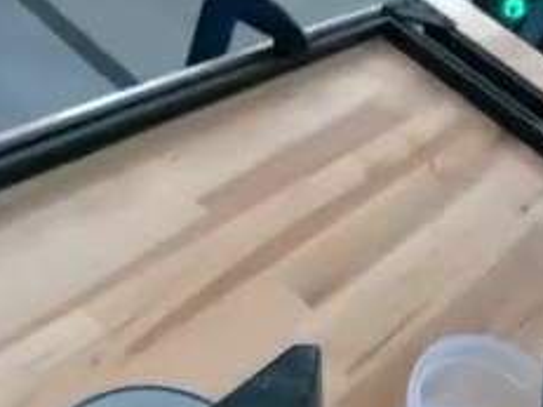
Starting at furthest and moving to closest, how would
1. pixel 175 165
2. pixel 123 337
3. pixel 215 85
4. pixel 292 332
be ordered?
pixel 215 85
pixel 175 165
pixel 292 332
pixel 123 337

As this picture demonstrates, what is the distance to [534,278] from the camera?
1.879ft

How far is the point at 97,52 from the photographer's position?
194.6cm

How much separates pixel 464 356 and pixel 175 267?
0.199 metres

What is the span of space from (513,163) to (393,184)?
5.74 inches

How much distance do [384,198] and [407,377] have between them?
16.7cm

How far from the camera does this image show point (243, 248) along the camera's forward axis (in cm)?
51.3

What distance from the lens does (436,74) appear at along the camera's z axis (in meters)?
0.765

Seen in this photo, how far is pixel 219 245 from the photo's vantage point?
1.673 ft

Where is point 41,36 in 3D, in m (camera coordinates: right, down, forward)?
(-0.535, -0.391, 1.922)

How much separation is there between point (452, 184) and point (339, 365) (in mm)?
234

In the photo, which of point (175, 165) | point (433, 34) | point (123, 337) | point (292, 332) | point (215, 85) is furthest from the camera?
point (433, 34)

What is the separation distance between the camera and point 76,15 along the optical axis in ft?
6.674

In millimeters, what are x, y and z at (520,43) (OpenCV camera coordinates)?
(289, -185, 864)

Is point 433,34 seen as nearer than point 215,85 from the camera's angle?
No

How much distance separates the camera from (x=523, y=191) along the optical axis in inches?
25.81

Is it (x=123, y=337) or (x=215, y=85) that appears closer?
(x=123, y=337)

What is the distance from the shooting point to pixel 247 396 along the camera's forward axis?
0.289ft

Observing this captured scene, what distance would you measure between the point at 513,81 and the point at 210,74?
331 millimetres

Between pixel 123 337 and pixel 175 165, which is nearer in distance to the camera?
pixel 123 337

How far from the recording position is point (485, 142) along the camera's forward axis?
2.288ft

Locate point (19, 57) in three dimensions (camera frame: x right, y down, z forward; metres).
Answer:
(-0.559, -0.325, 1.838)

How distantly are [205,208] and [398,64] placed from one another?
306 mm
